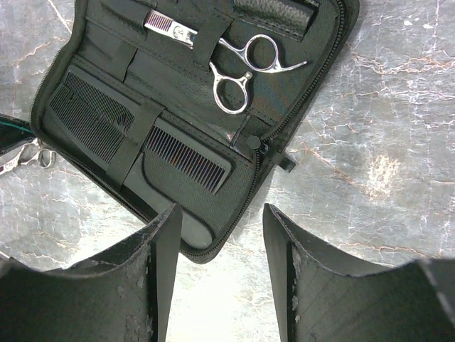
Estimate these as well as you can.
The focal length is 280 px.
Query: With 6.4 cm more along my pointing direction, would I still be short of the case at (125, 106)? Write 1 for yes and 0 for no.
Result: 1
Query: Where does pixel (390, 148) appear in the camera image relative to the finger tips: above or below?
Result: above
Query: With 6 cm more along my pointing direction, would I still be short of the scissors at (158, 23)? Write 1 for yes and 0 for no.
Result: 1
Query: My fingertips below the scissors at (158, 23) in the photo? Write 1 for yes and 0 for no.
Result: 1
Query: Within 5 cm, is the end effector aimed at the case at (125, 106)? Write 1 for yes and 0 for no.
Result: 0
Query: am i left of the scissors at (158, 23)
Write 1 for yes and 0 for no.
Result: 0
